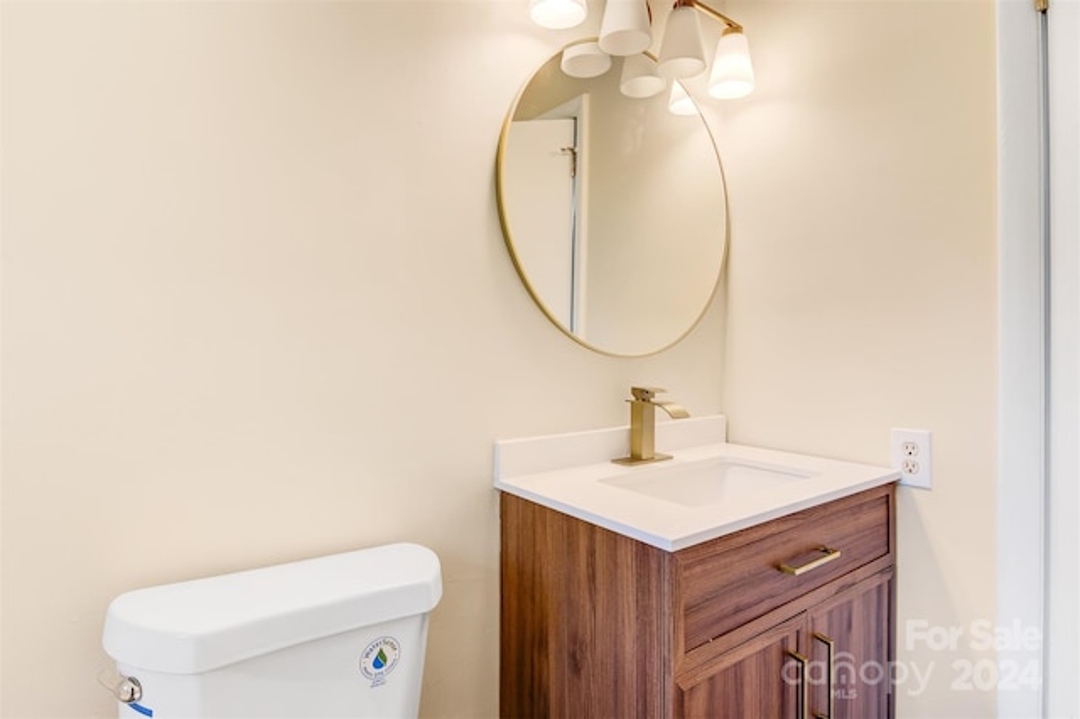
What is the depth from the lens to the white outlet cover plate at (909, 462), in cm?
121.4
